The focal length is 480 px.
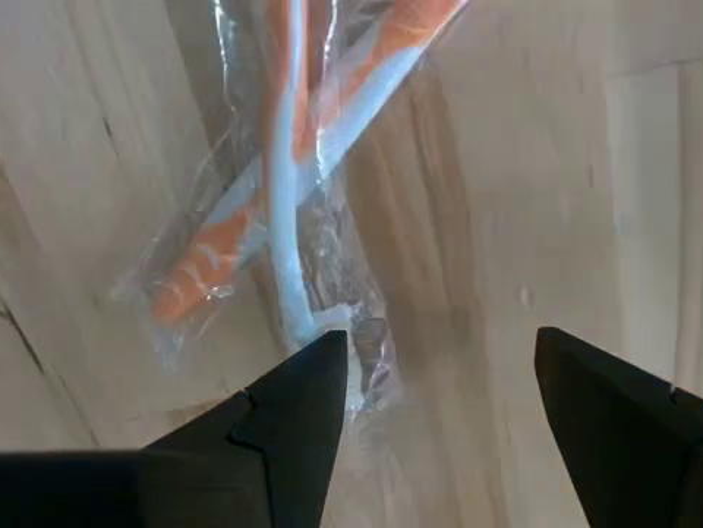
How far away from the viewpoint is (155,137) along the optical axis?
106mm

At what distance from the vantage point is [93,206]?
111mm

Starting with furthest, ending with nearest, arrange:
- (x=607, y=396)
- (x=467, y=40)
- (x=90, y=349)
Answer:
(x=90, y=349), (x=467, y=40), (x=607, y=396)

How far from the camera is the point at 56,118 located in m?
0.106

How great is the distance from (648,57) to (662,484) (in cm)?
8.8

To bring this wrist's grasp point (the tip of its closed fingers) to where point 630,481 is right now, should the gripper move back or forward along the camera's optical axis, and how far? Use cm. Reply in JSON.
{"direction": "back", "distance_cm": 4.2}

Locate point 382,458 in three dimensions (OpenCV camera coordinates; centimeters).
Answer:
(0.9, 5.2, 12.7)

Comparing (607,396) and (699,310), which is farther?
(699,310)

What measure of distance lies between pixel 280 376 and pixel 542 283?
69mm

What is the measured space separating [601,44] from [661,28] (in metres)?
0.014

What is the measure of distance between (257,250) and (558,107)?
7.6 centimetres

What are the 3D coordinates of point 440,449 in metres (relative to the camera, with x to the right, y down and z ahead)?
(0.024, 0.050, 0.126)

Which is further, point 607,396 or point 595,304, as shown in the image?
point 595,304

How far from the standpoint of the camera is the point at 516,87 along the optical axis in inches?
3.95

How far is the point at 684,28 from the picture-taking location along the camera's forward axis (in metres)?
0.095

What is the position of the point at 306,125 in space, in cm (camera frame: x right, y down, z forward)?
(-0.9, -3.0, 10.3)

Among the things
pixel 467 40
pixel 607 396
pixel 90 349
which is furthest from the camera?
pixel 90 349

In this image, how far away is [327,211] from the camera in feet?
0.358

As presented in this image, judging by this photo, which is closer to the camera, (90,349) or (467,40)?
(467,40)

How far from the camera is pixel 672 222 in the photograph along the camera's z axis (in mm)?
107

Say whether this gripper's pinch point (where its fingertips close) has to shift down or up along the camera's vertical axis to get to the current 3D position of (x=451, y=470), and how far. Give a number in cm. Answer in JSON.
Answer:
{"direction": "down", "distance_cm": 3.9}

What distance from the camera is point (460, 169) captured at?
0.106 metres

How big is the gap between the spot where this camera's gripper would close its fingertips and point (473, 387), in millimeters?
22

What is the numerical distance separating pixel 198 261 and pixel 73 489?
0.262ft

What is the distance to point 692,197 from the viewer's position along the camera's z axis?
105 mm

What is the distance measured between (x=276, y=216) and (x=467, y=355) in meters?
0.058

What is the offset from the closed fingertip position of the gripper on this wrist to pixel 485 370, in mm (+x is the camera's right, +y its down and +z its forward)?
(12, 9, 12)
